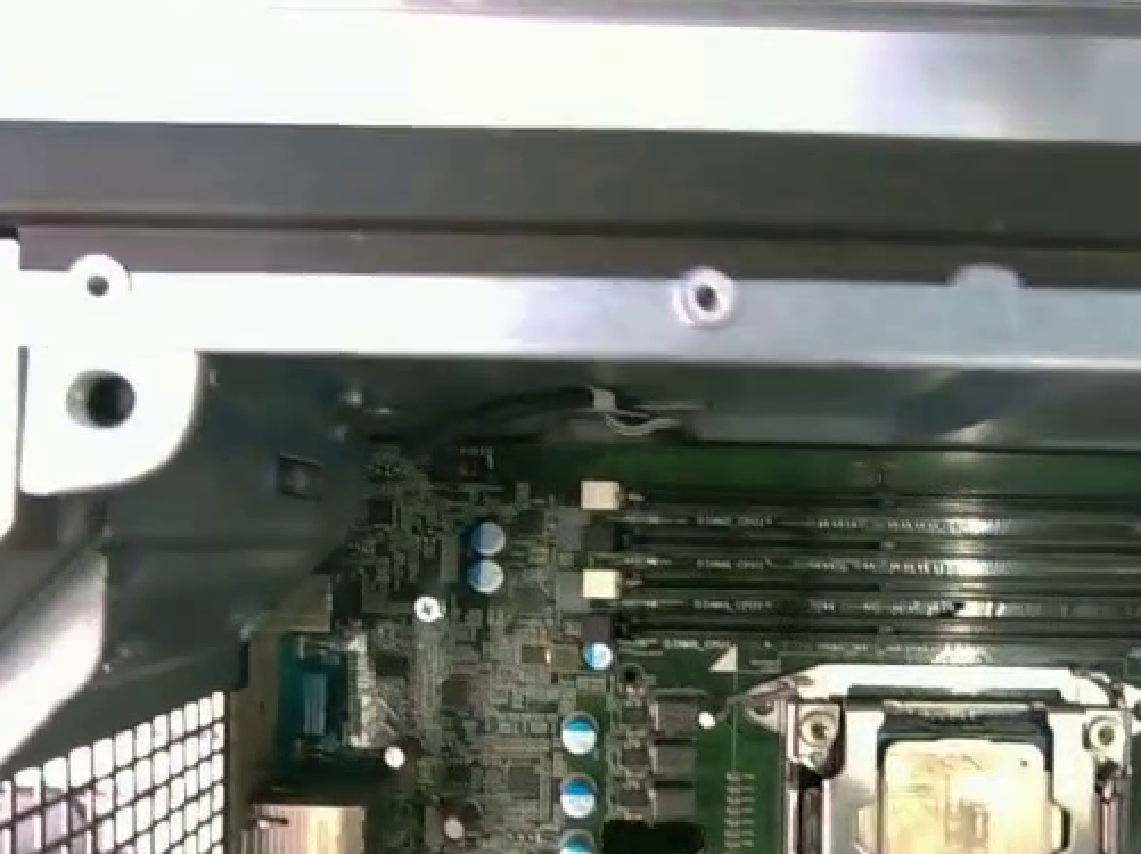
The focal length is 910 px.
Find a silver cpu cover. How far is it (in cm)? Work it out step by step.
Position in the image: (955, 795)
Opposite edges: (784, 817), (1123, 824)
Size in the image = sqrt((1123 - 784)^2 + (824 - 817)^2) = 339 px
Actual size ≈ 8.1 cm
Distance = focal length * actual size / size in the image = 910 * 8.1 / 339 = 21.7 cm
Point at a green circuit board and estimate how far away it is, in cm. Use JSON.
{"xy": [474, 659], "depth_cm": 22.1}
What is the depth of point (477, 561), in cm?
22.0
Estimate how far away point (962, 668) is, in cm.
21.9
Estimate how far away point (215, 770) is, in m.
0.180
